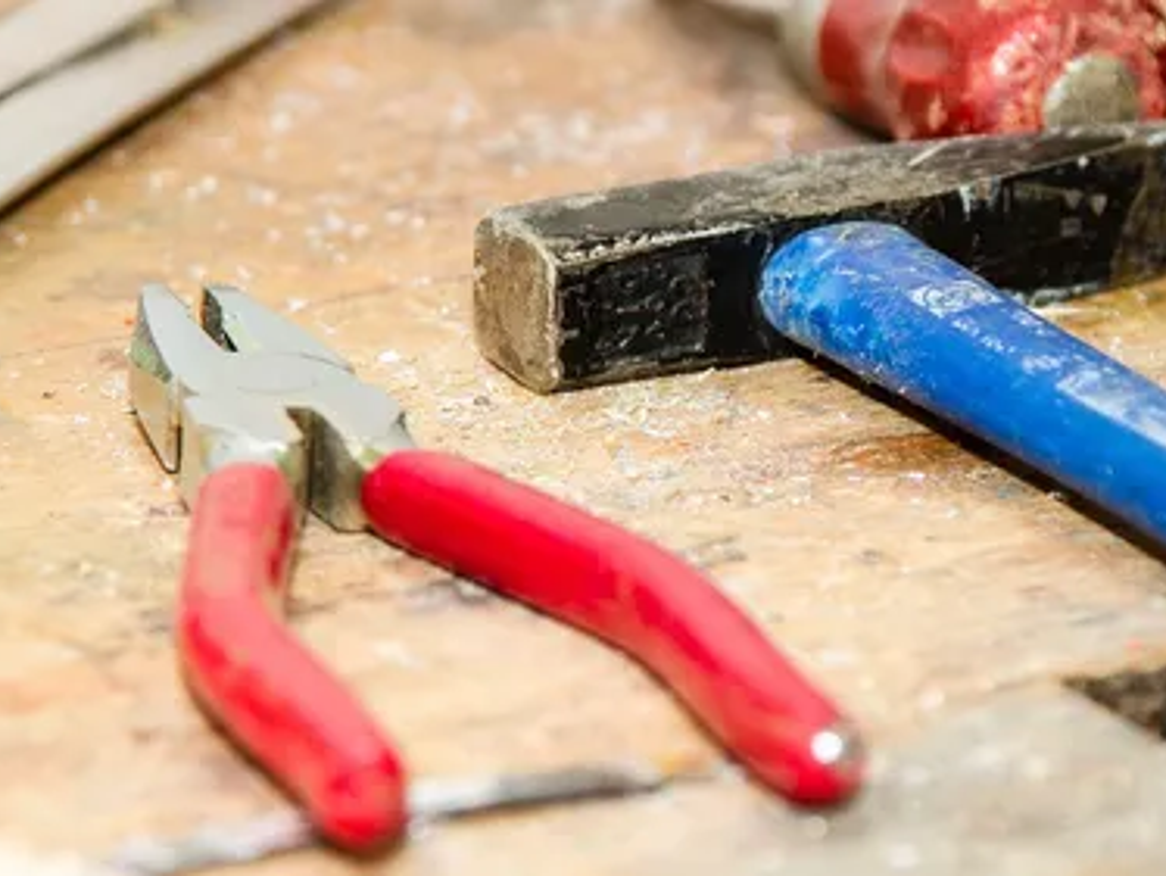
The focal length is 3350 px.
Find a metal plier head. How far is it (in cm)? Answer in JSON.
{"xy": [257, 400], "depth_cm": 59.3}
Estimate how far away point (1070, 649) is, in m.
0.560
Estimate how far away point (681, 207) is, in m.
0.677
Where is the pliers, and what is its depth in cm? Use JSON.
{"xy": [434, 509], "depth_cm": 57.1}
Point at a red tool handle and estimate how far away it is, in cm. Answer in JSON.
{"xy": [625, 612], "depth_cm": 54.2}
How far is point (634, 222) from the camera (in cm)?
66.5
